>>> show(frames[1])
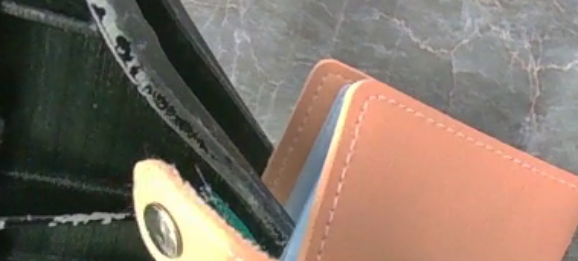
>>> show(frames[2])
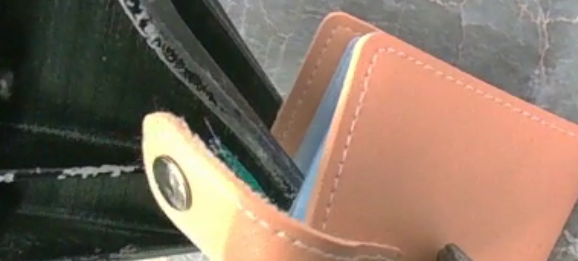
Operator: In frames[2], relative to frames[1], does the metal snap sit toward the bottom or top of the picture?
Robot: Top
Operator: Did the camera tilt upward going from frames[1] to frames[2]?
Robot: No
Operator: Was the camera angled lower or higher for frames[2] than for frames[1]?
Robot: Lower
